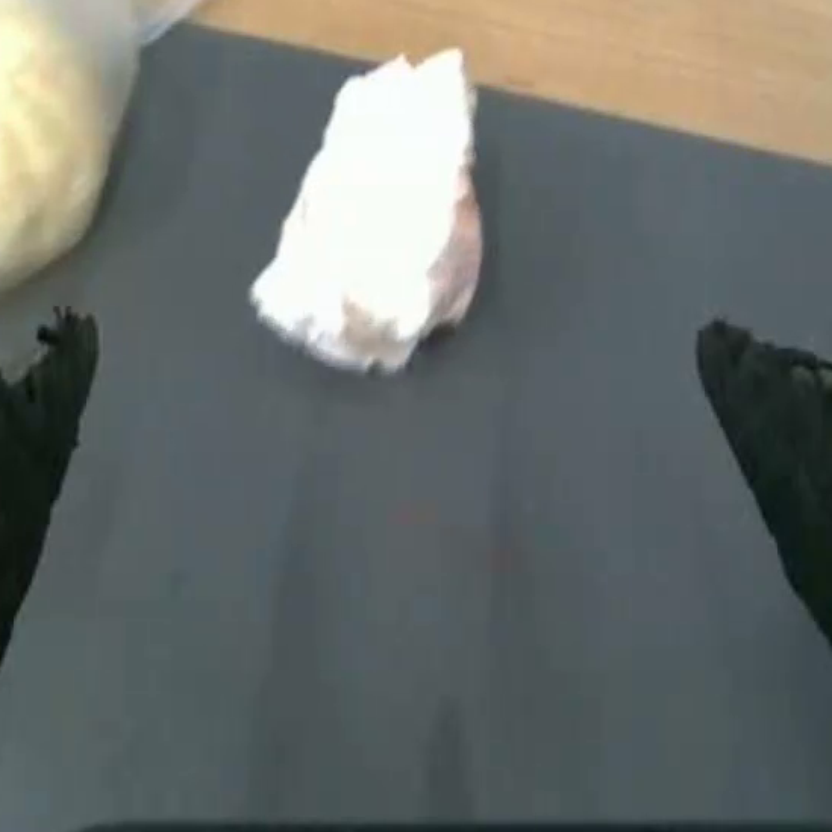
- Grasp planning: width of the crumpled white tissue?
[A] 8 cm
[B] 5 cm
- B
